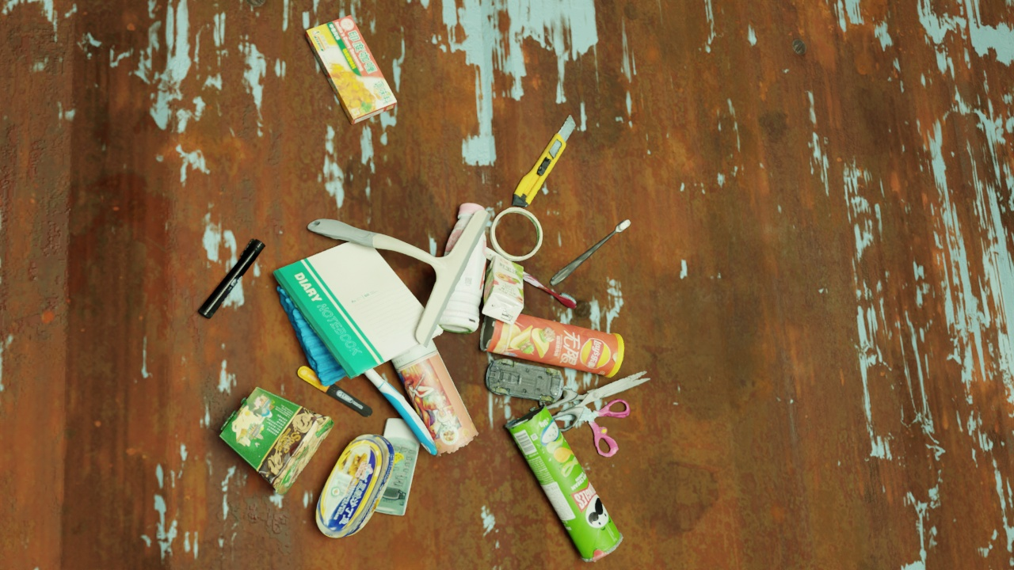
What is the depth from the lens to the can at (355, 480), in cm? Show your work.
Edges: (381, 435), (329, 537)
Physical size across the view ≈ 15.9 cm
Apparent size = √((381 - 329)² + (537 - 435)²) = 114 px
Focal length ≈ 730 px
Depth = focal length × physical size / apparent size = 730 × 15.9 / 114 = 101.8 cm
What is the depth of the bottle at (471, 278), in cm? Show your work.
Edges: (469, 202), (460, 333)
Physical size across the view ≈ 20.1 cm
Apparent size = √((469 - 460)² + (333 - 202)²) = 131 px
Depth = focal length × physical size / apparent size = 730 × 20.1 / 131 = 112.0 cm
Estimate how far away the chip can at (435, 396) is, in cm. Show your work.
Edges: (412, 349), (459, 448)
Physical size across the view ≈ 16.1 cm
Apparent size = √((459 - 412)² + (448 - 349)²) = 110 px
Depth = focal length × physical size / apparent size = 730 × 16.1 / 110 = 106.8 cm
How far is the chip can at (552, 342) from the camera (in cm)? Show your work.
Edges: (481, 328), (624, 357)
Physical size across the view ≈ 22.6 cm
Apparent size = √((624 - 481)² + (357 - 328)²) = 146 px
Depth = focal length × physical size / apparent size = 730 × 22.6 / 146 = 113.0 cm
